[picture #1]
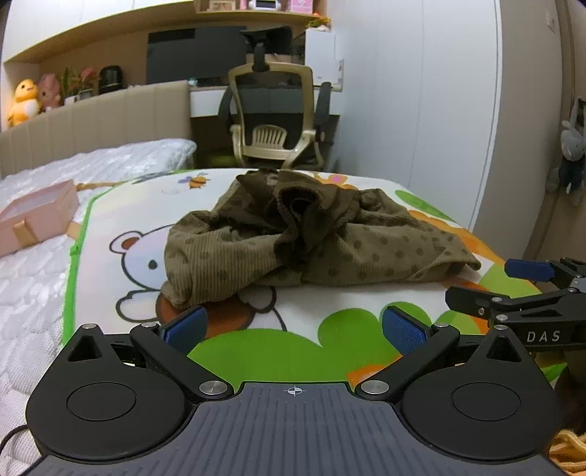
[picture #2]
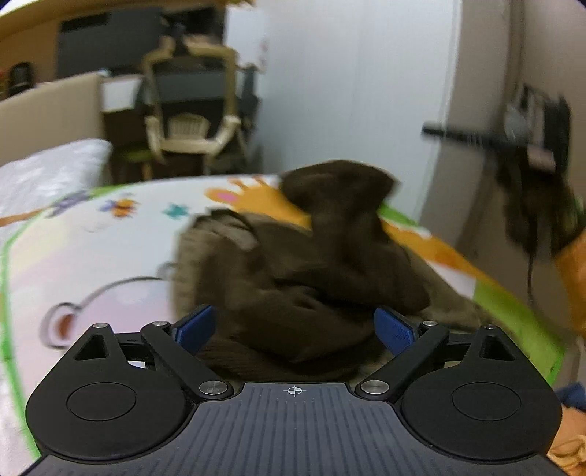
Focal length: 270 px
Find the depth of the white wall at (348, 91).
0.96 meters
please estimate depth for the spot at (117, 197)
0.44 meters
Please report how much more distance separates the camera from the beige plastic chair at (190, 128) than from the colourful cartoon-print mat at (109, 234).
0.78 meters
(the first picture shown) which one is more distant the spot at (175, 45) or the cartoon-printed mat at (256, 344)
The spot at (175, 45)
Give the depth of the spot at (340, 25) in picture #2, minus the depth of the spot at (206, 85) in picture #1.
-0.68 meters
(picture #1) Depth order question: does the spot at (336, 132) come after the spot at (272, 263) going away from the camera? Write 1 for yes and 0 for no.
1
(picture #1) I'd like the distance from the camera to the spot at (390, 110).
1.13 meters
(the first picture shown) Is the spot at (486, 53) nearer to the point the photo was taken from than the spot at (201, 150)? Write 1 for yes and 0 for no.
1
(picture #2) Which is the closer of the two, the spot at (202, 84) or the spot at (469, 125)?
The spot at (469, 125)
